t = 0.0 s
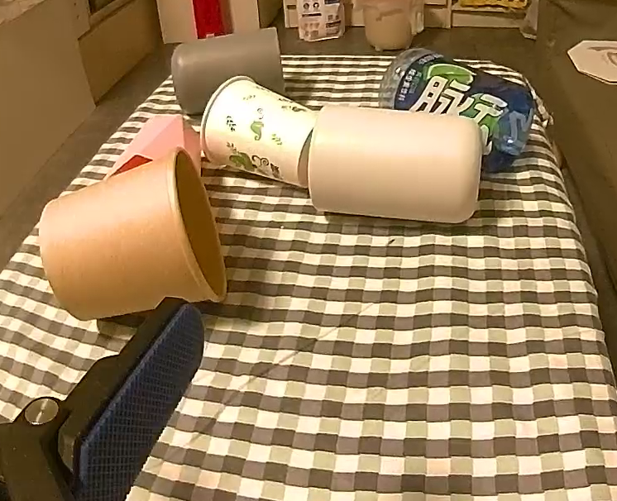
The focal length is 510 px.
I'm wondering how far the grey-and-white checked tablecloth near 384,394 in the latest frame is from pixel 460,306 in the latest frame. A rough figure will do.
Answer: About 7 centimetres
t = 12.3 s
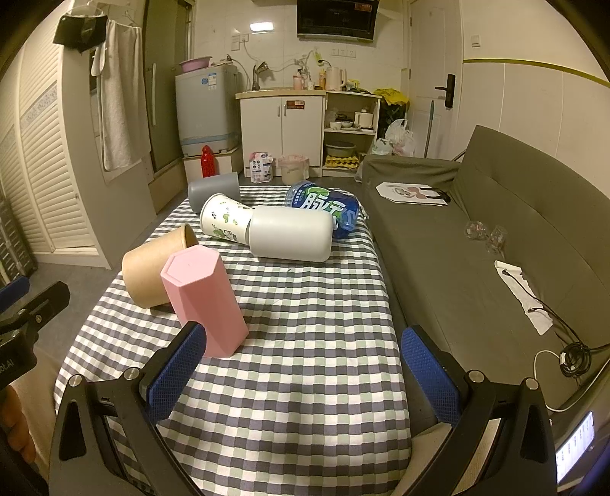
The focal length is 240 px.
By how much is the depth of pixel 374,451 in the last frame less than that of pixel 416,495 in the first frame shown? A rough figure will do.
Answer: 7 centimetres
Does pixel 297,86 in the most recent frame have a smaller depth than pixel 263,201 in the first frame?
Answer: No
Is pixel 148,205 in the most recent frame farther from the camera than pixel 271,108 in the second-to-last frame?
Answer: Yes
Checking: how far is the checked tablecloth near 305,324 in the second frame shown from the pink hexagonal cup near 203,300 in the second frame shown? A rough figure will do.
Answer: About 11 centimetres
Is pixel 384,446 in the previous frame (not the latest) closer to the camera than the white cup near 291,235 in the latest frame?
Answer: Yes
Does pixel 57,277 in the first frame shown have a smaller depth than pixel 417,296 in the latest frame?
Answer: Yes
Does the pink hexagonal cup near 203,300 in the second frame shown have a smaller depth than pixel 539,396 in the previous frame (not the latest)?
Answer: Yes
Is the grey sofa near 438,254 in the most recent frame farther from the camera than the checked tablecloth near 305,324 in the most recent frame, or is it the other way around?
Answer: The grey sofa
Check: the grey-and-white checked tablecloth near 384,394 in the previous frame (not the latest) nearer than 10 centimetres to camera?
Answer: No
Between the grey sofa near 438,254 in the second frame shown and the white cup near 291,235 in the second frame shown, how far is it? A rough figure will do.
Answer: About 60 centimetres
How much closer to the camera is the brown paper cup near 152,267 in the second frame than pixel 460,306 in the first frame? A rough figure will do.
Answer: 7 centimetres
